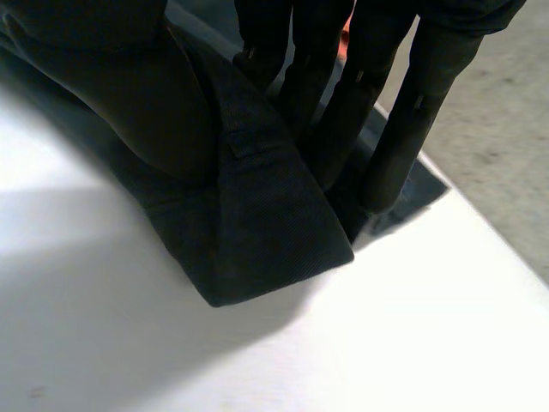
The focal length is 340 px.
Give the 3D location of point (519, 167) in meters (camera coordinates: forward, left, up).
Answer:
(0.540, -0.400, 0.057)

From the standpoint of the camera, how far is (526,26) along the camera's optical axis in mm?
518

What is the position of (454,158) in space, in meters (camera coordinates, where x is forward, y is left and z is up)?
(0.596, -0.324, 0.080)

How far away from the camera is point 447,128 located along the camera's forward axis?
0.598m

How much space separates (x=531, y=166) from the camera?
530mm

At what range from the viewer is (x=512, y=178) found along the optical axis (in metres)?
0.546

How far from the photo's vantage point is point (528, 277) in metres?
0.501

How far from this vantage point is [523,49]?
0.522 m

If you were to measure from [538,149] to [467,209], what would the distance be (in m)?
0.138

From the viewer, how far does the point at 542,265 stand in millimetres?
534

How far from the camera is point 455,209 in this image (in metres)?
0.513

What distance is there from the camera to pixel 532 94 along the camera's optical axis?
521mm

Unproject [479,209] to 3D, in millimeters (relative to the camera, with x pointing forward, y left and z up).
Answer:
(579, -358, -11)
